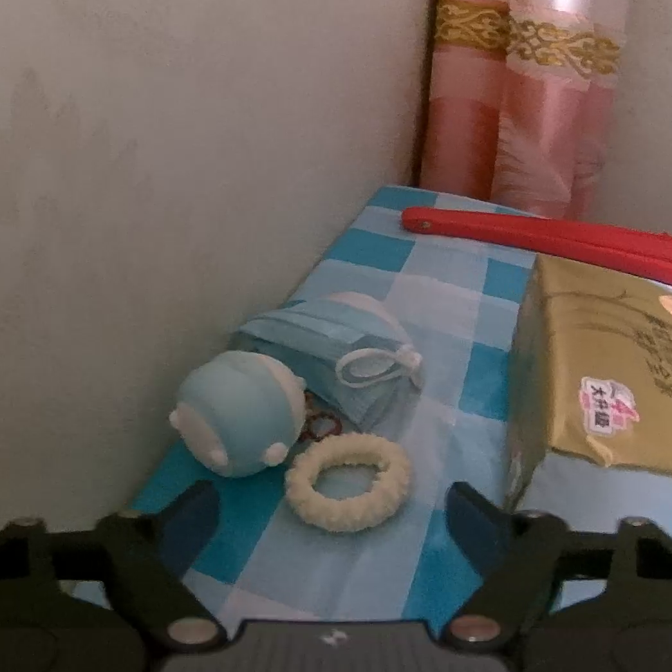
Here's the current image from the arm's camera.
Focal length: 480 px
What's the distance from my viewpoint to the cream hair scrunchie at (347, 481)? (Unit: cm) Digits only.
19.0
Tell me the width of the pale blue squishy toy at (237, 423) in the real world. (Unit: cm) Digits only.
4.6
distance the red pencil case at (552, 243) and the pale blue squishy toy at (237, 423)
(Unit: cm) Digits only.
31.9
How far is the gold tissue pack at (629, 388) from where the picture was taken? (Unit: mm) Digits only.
143
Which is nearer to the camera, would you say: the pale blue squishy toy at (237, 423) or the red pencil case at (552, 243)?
pale blue squishy toy
